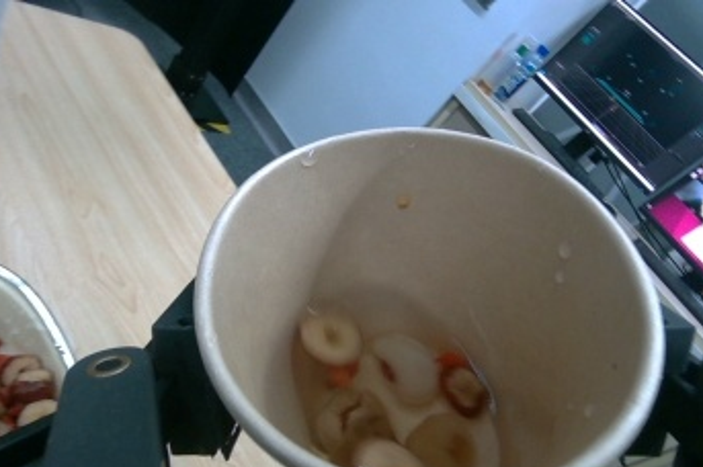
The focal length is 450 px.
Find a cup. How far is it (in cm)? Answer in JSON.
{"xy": [501, 236], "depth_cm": 10.0}
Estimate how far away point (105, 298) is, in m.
0.351
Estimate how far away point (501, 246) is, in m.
0.101
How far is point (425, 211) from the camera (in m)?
0.110
